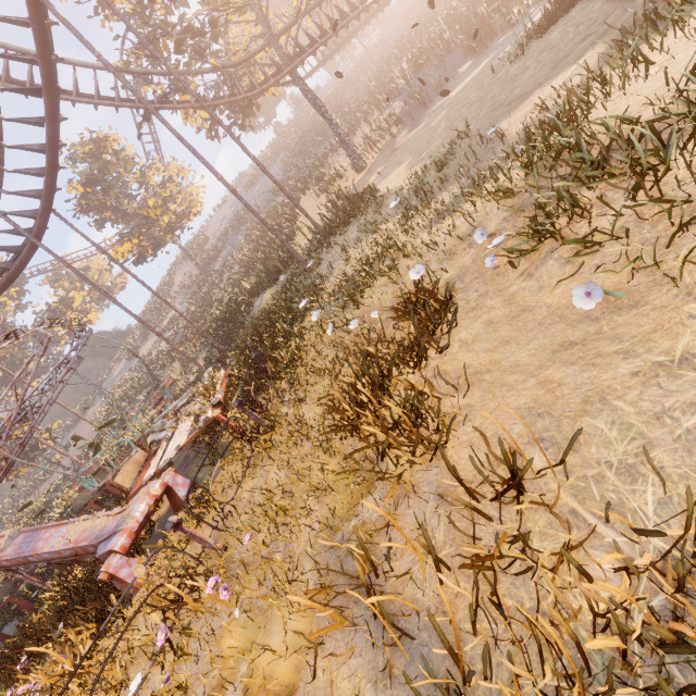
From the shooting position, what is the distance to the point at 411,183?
976cm

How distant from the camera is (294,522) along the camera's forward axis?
10.7 feet

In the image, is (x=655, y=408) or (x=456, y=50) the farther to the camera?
(x=456, y=50)

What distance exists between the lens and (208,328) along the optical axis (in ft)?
73.3

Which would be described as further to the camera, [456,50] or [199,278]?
[199,278]

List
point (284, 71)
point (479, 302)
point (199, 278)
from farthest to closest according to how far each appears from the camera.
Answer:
point (199, 278) > point (284, 71) > point (479, 302)

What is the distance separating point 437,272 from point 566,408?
3.45 m

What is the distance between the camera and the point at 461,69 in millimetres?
19062

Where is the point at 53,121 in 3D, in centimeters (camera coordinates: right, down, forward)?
(-978, -754, 1157)

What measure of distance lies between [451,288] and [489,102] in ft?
25.1

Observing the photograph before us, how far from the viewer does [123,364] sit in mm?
54125

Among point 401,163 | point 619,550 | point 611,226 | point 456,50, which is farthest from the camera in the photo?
point 456,50

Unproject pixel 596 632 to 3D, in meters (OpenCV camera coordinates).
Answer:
(1.03, 1.17, 1.44)

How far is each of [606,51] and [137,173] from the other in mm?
40513

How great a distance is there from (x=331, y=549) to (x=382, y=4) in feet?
137

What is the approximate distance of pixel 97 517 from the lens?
6.31 meters

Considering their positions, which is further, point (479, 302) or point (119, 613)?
point (119, 613)

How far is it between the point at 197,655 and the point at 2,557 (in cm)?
639

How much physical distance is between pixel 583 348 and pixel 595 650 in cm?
180

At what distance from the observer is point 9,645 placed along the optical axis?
23.5 ft

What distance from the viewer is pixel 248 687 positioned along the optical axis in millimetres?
2488

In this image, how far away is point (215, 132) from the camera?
2145 cm

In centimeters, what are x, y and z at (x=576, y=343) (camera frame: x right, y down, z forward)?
(175, -4, 266)
